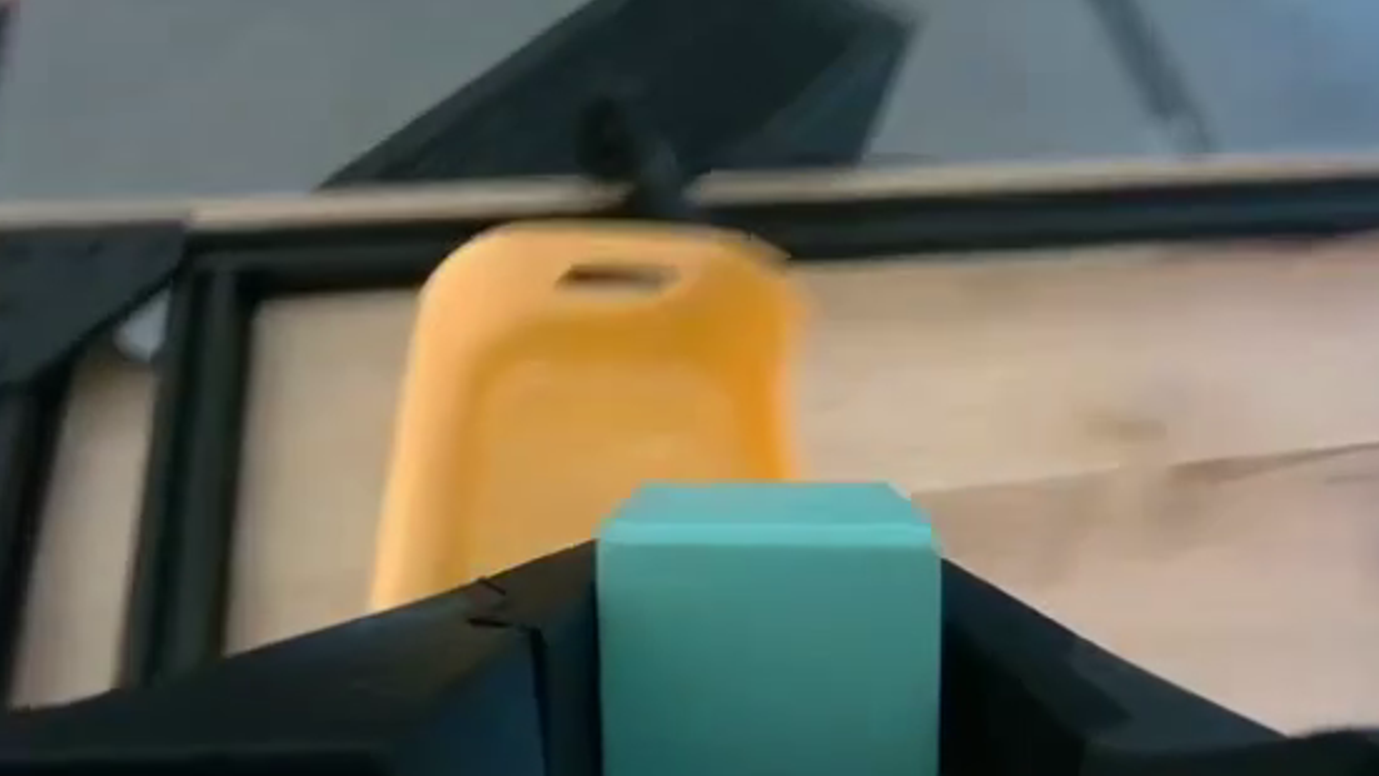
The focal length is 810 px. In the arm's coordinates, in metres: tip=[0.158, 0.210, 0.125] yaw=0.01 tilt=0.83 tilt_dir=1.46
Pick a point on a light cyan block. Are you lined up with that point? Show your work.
Light cyan block: at (764, 602)
Spot straight below the gripper: (753, 578)
Gap right in the picture ≈ -0.006 m
Gap up in the picture ≈ -0.012 m
Picture right, in the arm's axes = (cos(yaw), sin(yaw)) = (cos(0.01), sin(0.01)) = (1.000, 0.010)
Picture up, in the arm's axes = (-sin(yaw), cos(yaw)) = (-0.010, 1.000)
Move = gap right · picture right + gap up · picture up = -0.006 · (1.000, 0.010) + (-0.012) · (-0.010, 1.000) = (-0.006, -0.012) m
Goal = tip + move = (0.158, 0.210) + (-0.006, -0.012) = (0.152, 0.198) m
Length of the move = √((-0.006)² + (-0.012)²) = 0.013 m
Lined up (within 0.02 m)? 0.013 < 0.02, so yes
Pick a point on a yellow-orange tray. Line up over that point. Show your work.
Yellow-orange tray: at (584, 389)
Spot straight below the gripper: (753, 578)
Gap right in the picture ≈ -0.026 m
Gap up in the picture ≈ 0.104 m
Picture right, in the arm's axes = (cos(yaw), sin(yaw)) = (cos(0.01), sin(0.01)) = (1.000, 0.010)
Picture up, in the arm's axes = (-sin(yaw), cos(yaw)) = (-0.010, 1.000)
Move = gap right · picture right + gap up · picture up = -0.026 · (1.000, 0.010) + 0.104 · (-0.010, 1.000) = (-0.027, 0.104) m
Goal = tip + move = (0.158, 0.210) + (-0.027, 0.104) = (0.131, 0.314) m
Length of the move = √((-0.027)² + 0.104²) = 0.107 m
Lined up to begin with (within 0.02 m)? 0.107 ≥ 0.02, so no
